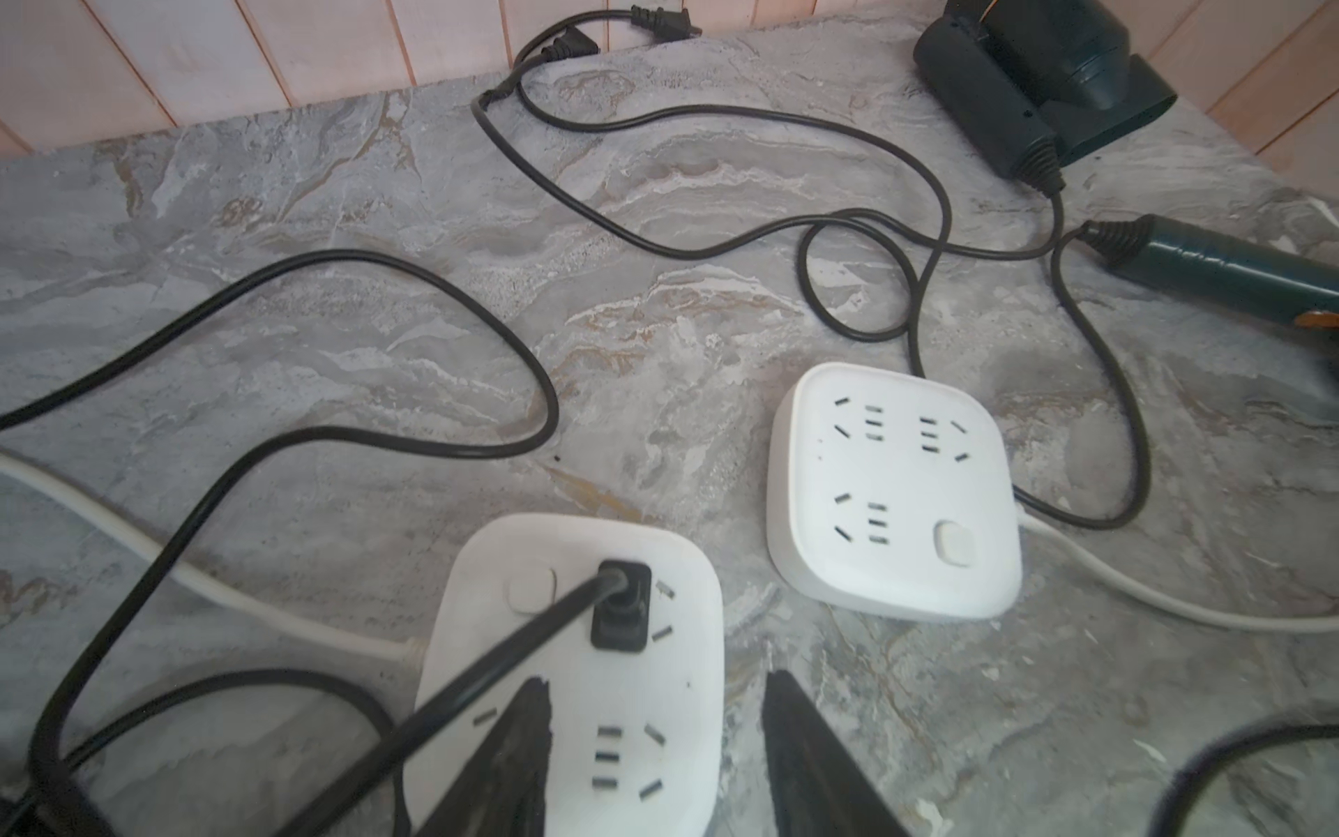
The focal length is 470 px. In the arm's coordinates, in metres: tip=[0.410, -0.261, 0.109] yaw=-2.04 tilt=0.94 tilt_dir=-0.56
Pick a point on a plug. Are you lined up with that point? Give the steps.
Plug: pixel (667, 27)
Spot straight below the gripper: (636, 688)
Error right in the image ≈ 0.019 m
Error up in the image ≈ 0.411 m
Image right, in the arm's axes = (cos(yaw), sin(yaw)) = (cos(-2.04), sin(-2.04)) = (-0.452, -0.892)
Image up, in the arm's axes = (-sin(yaw), cos(yaw)) = (0.892, -0.452)
Move = error right × image right + error up × image up = 0.019 × (-0.452, -0.892) + 0.411 × (0.892, -0.452) = (0.358, -0.203) m
Target = tip + move = (0.410, -0.261) + (0.358, -0.203) = (0.768, -0.464) m
Length of the move = √(0.358² + (-0.203)²) = 0.412 m
Lined up (within 0.02 m)? 0.412 ≥ 0.02, so no
